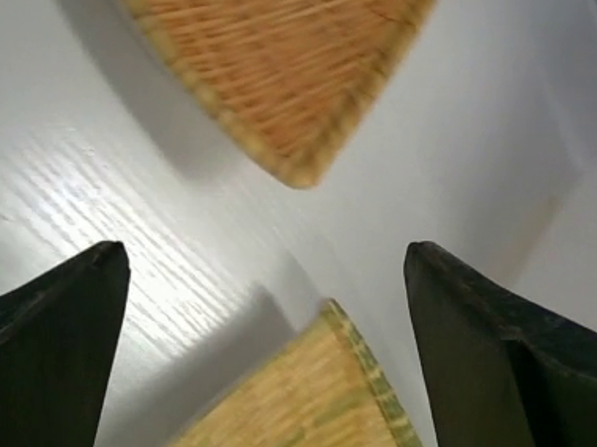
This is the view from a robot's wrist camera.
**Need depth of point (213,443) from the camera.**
237 mm.

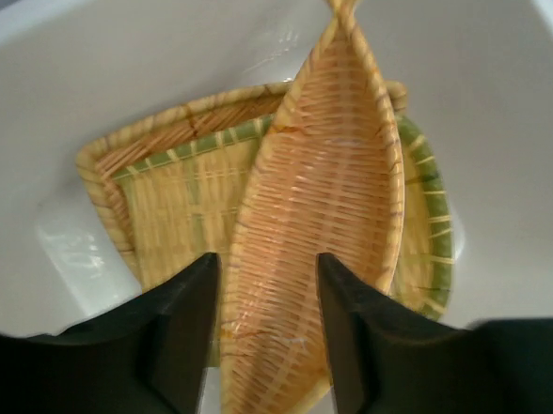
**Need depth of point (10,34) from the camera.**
153 mm.

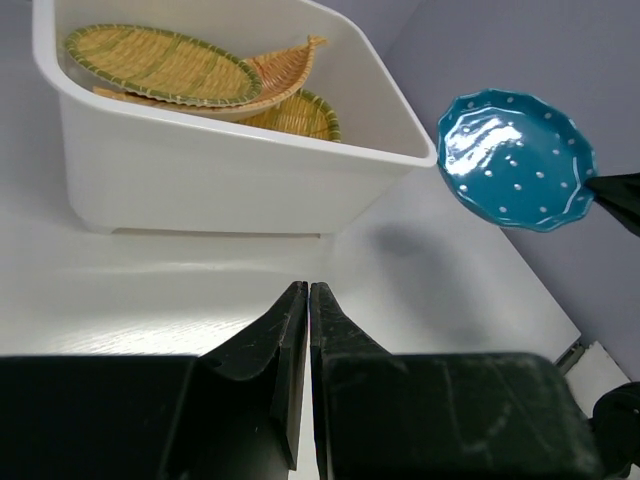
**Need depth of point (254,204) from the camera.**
364 mm.

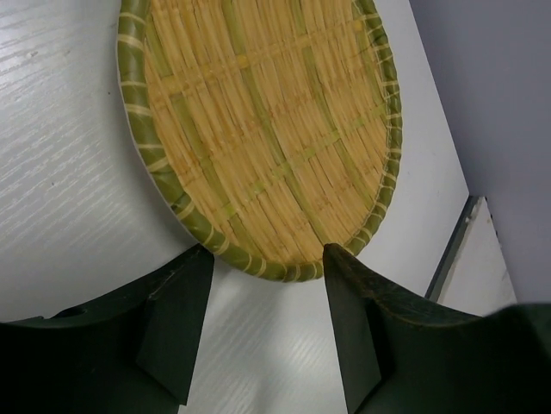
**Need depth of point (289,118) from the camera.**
171 mm.

